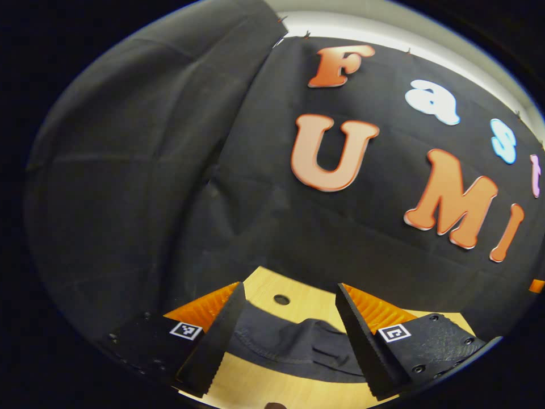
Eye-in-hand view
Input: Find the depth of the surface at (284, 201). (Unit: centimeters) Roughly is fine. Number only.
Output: 77
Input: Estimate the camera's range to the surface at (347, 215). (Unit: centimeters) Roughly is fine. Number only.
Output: 63
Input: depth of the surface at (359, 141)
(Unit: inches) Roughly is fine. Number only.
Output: 22
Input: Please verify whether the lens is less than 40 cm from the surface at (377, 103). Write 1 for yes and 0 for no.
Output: 0
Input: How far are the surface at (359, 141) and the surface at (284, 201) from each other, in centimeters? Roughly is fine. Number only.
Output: 42
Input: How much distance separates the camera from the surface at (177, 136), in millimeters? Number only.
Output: 515
